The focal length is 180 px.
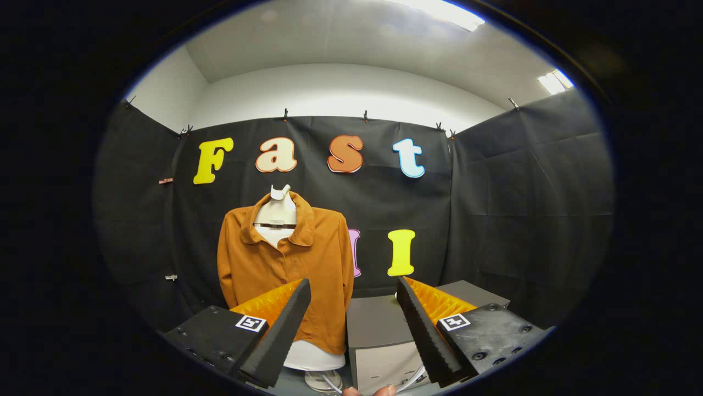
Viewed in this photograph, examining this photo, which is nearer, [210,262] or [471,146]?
[210,262]

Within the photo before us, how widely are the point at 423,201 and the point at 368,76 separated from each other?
1232 mm

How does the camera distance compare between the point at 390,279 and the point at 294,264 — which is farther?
the point at 390,279

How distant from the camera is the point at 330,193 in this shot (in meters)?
0.94

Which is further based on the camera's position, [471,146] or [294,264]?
[471,146]

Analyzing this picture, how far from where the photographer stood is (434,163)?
1055mm

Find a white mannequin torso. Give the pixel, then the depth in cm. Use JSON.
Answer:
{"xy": [278, 211], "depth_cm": 50.0}

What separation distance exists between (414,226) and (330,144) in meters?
0.72

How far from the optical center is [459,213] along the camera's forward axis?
40.07 inches

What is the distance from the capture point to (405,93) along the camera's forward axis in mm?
1145

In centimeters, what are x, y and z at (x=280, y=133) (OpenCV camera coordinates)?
(-44.4, -48.5, 91.5)

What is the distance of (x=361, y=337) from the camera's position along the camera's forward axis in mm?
351

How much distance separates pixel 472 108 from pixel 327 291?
81.13 inches

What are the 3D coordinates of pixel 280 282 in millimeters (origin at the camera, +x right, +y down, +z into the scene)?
(-220, 259, 446)

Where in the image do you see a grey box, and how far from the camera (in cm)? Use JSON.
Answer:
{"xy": [375, 322], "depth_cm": 42.4}

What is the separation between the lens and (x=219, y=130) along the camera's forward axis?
821 mm

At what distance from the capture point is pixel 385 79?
3.736ft

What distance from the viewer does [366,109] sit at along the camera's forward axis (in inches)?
41.74

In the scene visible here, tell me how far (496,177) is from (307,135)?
1.14 metres

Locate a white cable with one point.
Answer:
[414,379]

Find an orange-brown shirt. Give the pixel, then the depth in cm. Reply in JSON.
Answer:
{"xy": [286, 263], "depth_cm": 46.0}
